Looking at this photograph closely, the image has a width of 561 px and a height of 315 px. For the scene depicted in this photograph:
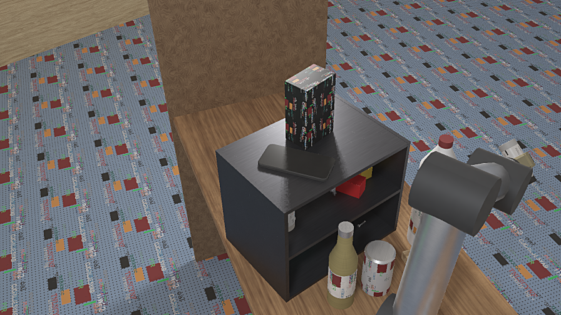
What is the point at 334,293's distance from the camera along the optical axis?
3.887 ft

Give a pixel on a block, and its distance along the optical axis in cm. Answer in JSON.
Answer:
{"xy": [353, 186], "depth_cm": 125.5}

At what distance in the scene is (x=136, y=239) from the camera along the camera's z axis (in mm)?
2333

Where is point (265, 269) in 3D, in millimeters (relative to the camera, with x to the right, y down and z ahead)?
(-33, 251, 1245)

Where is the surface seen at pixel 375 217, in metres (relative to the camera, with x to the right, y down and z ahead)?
(0.241, 0.153, 1.409)

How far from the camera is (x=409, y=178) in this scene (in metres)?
2.590

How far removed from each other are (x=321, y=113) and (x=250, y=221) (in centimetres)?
27.9

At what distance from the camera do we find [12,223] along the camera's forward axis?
2.421 metres

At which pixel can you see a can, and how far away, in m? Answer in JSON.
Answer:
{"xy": [377, 268], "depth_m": 1.168}

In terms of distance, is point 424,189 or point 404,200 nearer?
point 424,189

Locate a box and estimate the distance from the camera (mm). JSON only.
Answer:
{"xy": [309, 105], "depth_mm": 1125}

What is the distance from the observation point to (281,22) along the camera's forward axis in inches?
67.58

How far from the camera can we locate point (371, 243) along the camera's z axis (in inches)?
47.07

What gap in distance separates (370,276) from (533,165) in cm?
43.2

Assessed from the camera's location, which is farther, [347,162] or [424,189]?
[347,162]

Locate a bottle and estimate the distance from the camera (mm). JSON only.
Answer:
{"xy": [342, 269], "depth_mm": 1125}

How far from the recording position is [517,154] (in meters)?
1.306

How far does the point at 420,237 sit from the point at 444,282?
0.316 ft

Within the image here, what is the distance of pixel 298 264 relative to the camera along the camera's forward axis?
130.0 centimetres

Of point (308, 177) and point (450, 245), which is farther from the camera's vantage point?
point (308, 177)

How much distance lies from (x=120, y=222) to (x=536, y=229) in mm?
1772
